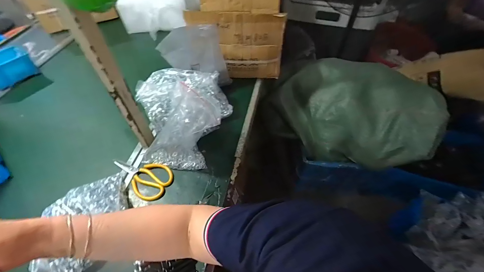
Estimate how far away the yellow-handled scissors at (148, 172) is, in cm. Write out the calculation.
Edges: (115, 164), (170, 168)
Physical span parallel to the image plane ≈ 15.2 cm
Span in the image = √((170 − 115)² + (168 − 164)²) = 55 px
Focal length ≈ 220 px
Depth = focal length × physical span / span in the image = 220 × 15.2 / 55 = 60.8 cm
